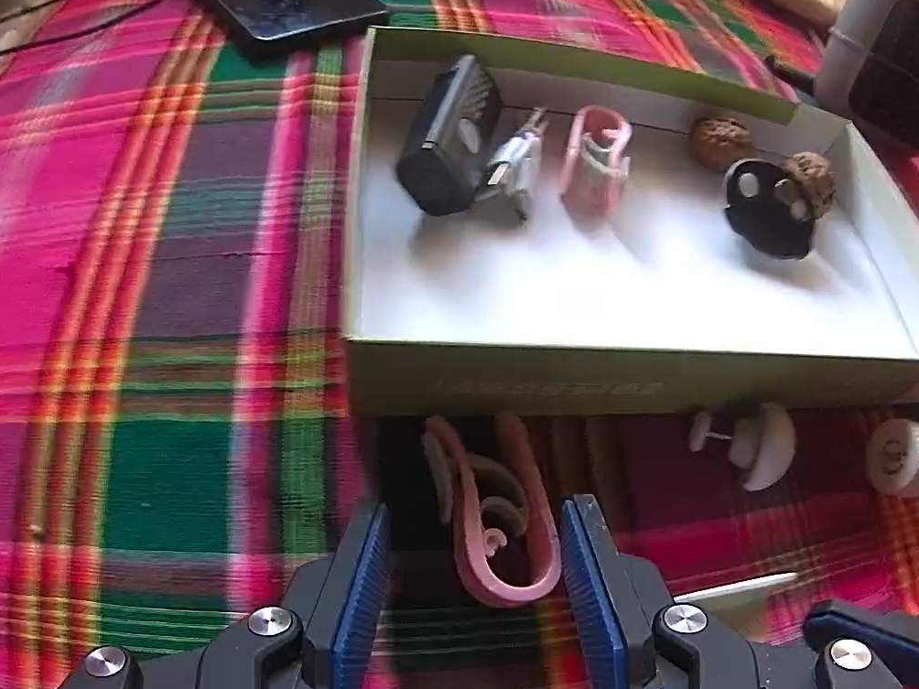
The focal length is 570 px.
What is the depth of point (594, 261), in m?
0.187
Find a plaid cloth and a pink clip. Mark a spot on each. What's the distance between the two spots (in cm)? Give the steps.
Plaid cloth: pixel (90, 431), depth ≈ 13.1 cm
Pink clip: pixel (451, 464), depth ≈ 14.1 cm
Difference in the image plane ≈ 10.2 cm
Depth difference = 14.1 - 13.1 = 1.0 cm
Distance = sqrt(difference in the image plane^2 + depth difference^2) = sqrt(10.2^2 + 1.0^2) = 10.2 cm
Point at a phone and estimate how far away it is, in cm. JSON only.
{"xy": [278, 1], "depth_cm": 23.8}
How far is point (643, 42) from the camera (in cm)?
28.8
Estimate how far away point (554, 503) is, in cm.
14.5
